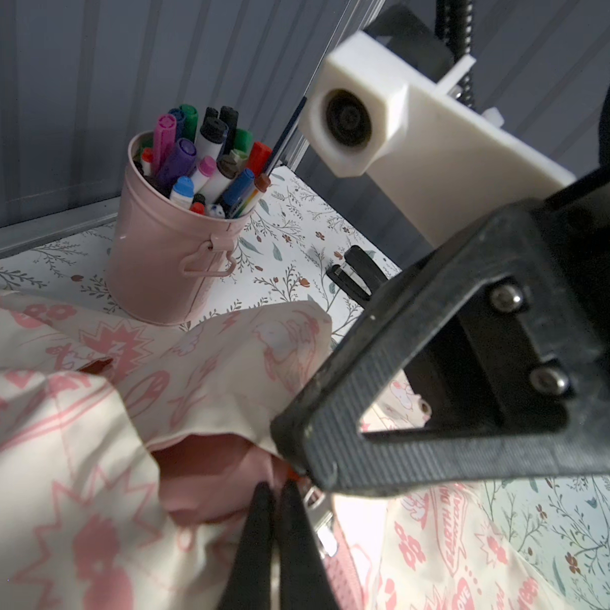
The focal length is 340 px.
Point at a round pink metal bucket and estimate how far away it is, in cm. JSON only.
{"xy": [174, 246], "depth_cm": 23.4}
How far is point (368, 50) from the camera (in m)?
0.094
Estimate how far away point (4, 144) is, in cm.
25.7
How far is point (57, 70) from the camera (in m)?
0.251
